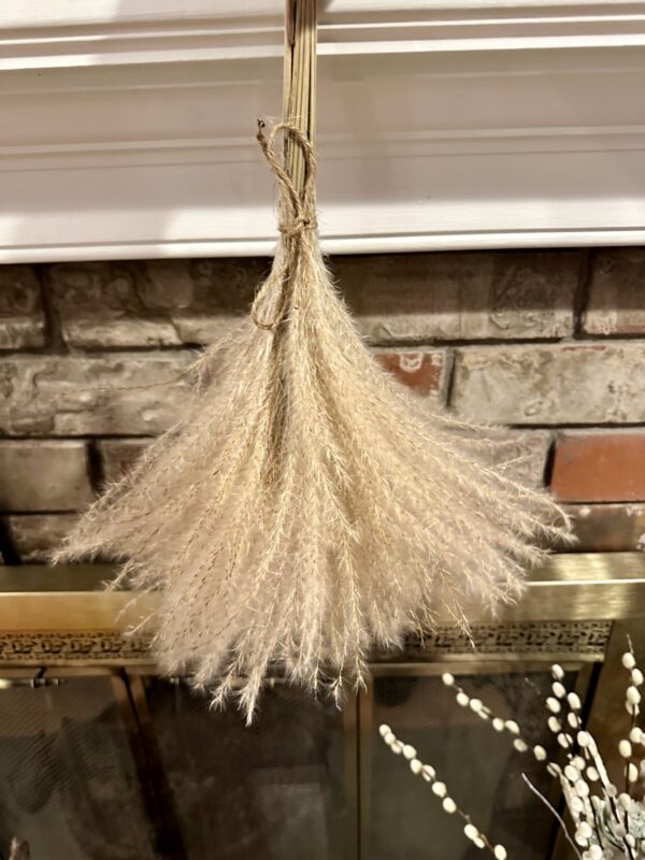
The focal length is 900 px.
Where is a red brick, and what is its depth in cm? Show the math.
Pixel: (416, 369)
Opposite edges: (376, 355), (442, 378)
Span in pixels = sqrt((442 - 376)^2 + (378 - 355)^2) = 70 px
Actual span: about 6.5 cm
Depth = focal length * actual span / span in pixels = 900 * 6.5 / 70 = 83.6 cm
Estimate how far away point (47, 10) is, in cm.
65.5
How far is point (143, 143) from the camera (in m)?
0.72
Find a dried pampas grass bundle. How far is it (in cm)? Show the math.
Pixel: (311, 495)
Opposite edges: (251, 714), (306, 142)
Span in pixels = sqrt((306 - 251)^2 + (714 - 142)^2) = 575 px
Actual span: about 44.4 cm
Depth = focal length * actual span / span in pixels = 900 * 44.4 / 575 = 69.5 cm
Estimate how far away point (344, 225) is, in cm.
74.9
